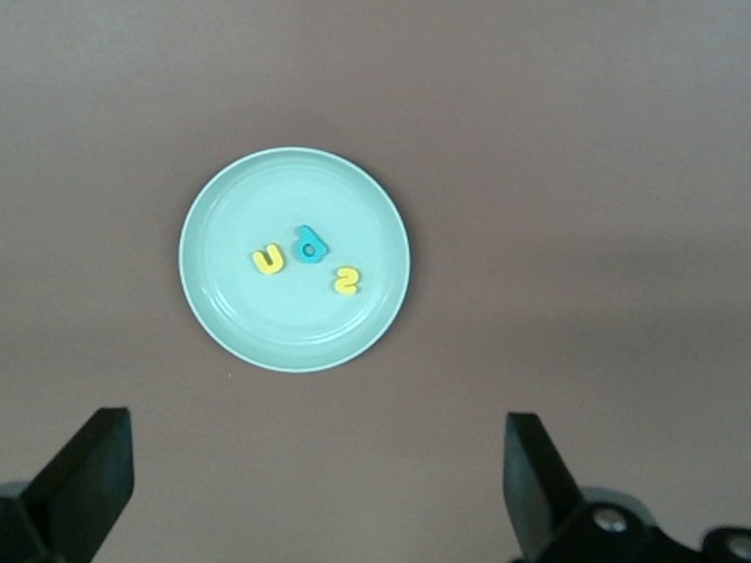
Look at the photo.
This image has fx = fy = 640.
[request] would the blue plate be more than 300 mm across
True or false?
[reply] false
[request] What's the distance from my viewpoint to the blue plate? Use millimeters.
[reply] roughly 572 mm
